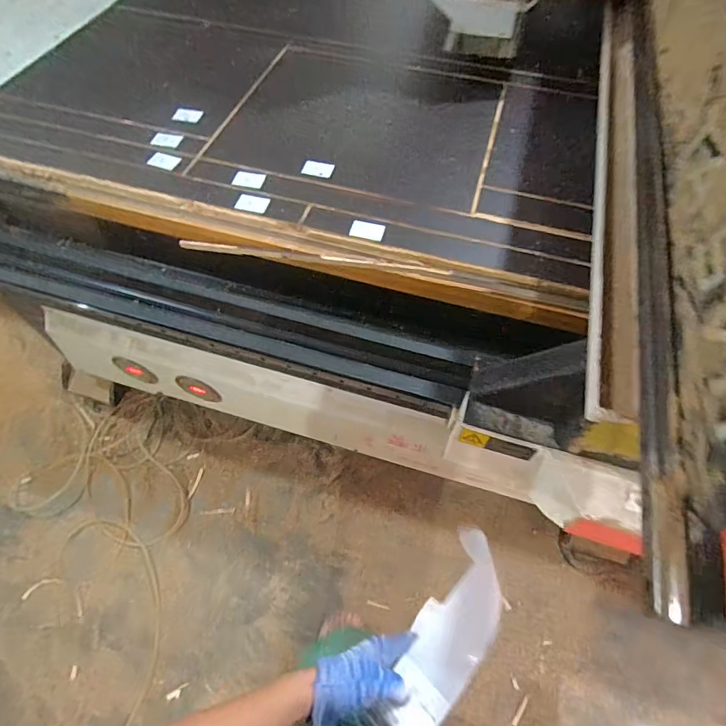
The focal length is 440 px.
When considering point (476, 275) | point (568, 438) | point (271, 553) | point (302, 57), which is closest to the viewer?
point (568, 438)

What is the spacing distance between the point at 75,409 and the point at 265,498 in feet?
2.521

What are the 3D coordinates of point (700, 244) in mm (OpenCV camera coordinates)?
(330, -116, 432)

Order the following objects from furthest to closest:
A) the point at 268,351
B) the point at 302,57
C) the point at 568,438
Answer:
the point at 302,57
the point at 268,351
the point at 568,438

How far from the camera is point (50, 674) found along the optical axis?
3.710 ft

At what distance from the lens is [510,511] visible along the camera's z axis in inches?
48.46

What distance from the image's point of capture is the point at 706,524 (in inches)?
12.88

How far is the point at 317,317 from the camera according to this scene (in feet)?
3.096

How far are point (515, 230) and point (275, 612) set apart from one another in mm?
1124

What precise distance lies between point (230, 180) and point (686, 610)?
3.056ft

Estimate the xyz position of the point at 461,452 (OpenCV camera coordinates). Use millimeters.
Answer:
(181, 164, 815)

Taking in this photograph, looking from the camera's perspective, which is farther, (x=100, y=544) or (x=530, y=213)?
(x=100, y=544)

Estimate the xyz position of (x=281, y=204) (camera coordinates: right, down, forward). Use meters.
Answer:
(-0.156, -0.306, 0.852)

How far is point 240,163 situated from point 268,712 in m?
0.934

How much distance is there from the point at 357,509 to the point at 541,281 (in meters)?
0.860

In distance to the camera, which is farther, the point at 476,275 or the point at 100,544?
the point at 100,544

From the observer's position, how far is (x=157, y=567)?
48.94 inches

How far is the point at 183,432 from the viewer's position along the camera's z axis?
1.490 m

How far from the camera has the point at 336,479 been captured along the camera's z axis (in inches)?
53.12

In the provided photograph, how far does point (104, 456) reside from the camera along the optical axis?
1.404 metres

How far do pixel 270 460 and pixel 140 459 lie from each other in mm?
421

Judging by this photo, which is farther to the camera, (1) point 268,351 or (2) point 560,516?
(1) point 268,351

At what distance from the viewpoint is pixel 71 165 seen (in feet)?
3.518
